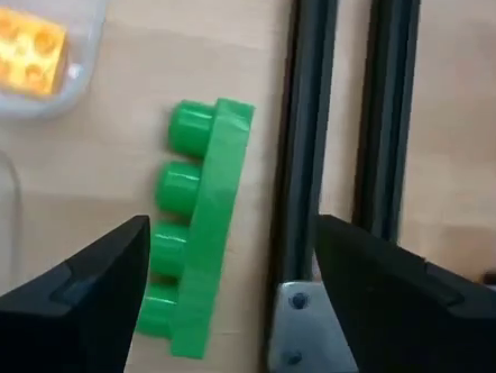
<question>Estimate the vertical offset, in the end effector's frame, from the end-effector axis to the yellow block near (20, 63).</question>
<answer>That's 4 centimeters up, gripper frame.</answer>
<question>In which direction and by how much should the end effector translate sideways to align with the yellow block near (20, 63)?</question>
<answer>Best guess: 9 centimeters left.</answer>
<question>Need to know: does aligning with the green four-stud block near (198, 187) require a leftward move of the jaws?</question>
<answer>yes</answer>
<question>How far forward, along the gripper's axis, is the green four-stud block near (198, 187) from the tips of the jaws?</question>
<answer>About 7 centimeters along the axis.</answer>
